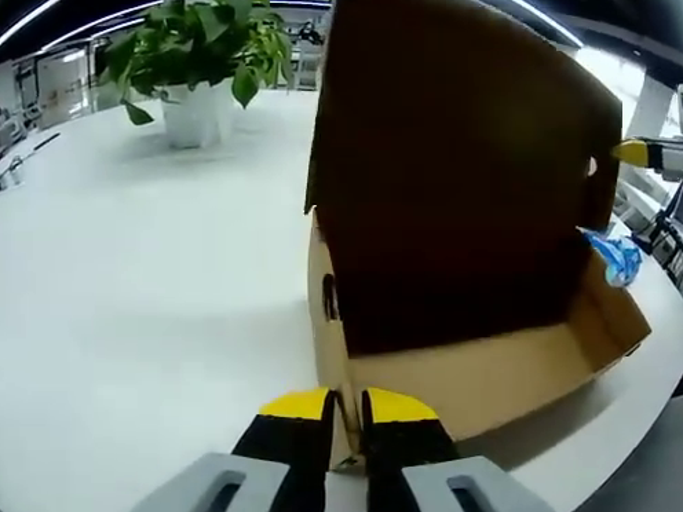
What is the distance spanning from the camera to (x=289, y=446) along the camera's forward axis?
6.8cm

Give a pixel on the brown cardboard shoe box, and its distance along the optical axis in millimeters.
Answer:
(488, 372), 198 millimeters

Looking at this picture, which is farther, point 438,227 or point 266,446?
point 438,227

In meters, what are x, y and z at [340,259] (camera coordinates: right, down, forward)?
(-0.001, 0.003, 0.217)

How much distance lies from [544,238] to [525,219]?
45mm

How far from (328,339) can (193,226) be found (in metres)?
0.24

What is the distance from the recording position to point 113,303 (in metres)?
0.21

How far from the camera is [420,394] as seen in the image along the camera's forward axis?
0.18 meters

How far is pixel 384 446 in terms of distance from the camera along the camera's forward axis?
0.07 m

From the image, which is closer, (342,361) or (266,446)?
(266,446)

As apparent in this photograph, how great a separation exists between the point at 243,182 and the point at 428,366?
33.2 cm

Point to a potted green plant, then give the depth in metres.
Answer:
(192, 48), 0.299 metres

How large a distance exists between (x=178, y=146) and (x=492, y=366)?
586mm

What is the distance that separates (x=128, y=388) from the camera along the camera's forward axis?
15.8 cm

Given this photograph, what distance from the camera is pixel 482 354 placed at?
210 mm

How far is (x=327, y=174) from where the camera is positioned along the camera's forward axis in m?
0.18

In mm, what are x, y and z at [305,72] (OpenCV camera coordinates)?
(-381, -1857, 2499)

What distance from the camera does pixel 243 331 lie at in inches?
8.55

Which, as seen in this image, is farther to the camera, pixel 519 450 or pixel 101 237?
pixel 101 237
